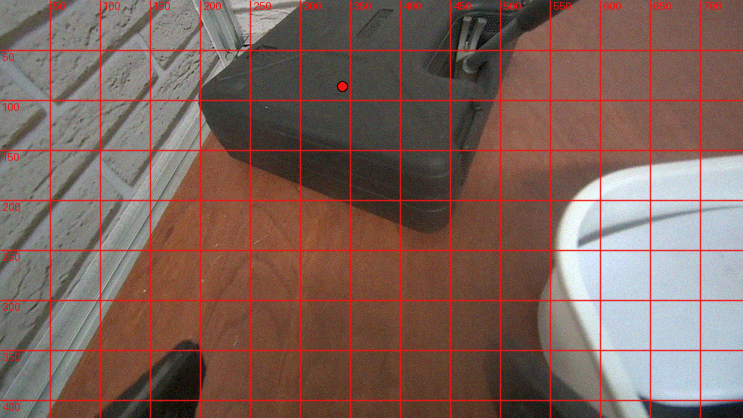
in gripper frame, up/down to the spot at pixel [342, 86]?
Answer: 5.1 cm up.
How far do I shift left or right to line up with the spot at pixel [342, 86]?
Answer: 0.3 cm to the left.
